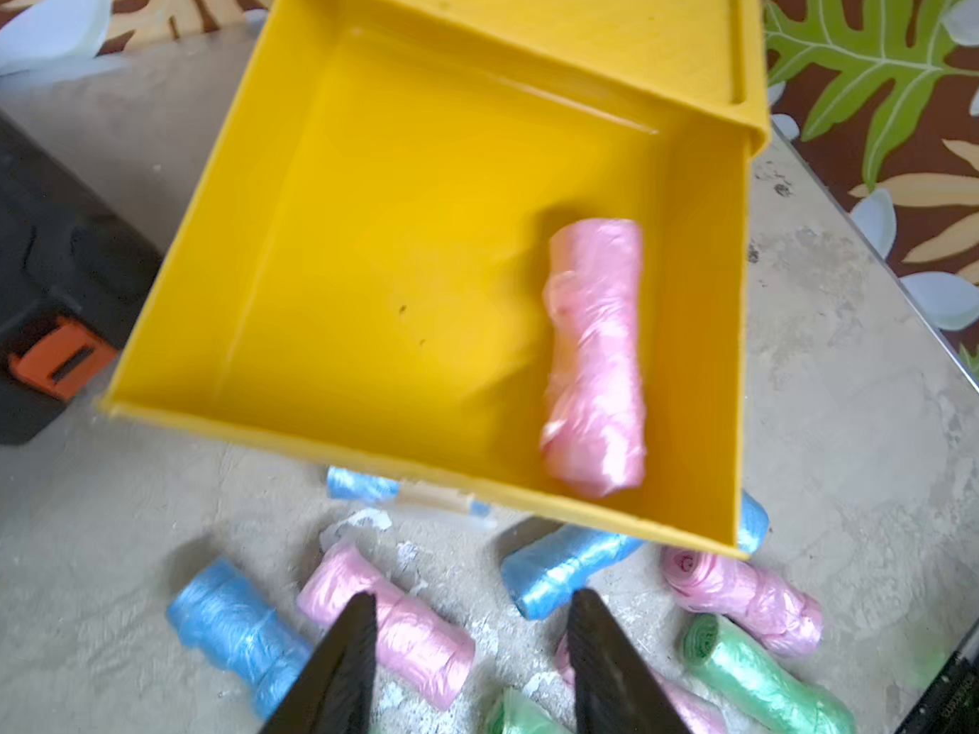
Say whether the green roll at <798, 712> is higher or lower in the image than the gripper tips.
The green roll at <798, 712> is lower in the image.
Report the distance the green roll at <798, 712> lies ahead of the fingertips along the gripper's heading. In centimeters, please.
10.8cm more.
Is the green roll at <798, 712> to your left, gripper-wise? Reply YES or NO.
NO.
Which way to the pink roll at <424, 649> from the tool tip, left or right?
Left, as far as I can tell.
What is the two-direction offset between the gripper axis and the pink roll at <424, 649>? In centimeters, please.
It's 3.0cm left and 17.5cm down.
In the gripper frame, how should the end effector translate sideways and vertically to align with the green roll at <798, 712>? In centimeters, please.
Go 20.2cm right and 23.9cm down.
